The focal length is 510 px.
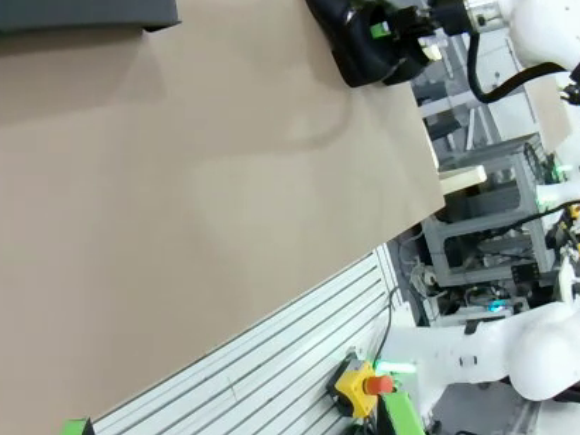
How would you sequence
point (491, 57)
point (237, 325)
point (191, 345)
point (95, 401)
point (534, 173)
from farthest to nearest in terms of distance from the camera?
1. point (491, 57)
2. point (534, 173)
3. point (237, 325)
4. point (191, 345)
5. point (95, 401)

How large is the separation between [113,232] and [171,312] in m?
0.10

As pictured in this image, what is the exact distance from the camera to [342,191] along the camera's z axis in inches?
30.94

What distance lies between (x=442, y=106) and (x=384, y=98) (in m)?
1.79

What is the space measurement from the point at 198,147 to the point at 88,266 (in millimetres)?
201

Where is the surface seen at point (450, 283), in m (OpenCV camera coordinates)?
(0.913, 0.352, 2.791)

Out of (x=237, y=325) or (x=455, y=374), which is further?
(x=455, y=374)

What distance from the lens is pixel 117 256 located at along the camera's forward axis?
1.559ft

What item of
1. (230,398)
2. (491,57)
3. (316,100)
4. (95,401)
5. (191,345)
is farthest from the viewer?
(491,57)

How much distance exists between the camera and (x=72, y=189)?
45.2 centimetres

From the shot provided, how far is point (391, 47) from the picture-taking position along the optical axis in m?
0.84

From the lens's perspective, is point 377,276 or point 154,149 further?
point 377,276

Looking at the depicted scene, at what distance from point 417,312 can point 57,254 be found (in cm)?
249.7

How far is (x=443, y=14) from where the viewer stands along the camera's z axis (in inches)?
30.40

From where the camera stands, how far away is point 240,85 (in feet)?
2.16

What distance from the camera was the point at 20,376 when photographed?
375mm

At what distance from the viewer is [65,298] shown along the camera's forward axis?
424mm

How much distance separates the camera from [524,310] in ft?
9.31

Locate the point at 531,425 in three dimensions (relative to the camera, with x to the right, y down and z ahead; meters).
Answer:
(1.737, 1.395, 3.128)

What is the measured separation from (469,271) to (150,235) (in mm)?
2614

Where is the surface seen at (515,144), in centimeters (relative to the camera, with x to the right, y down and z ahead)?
(128.2, -43.1, 271.3)

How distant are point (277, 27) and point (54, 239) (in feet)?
1.60

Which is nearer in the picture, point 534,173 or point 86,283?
point 86,283
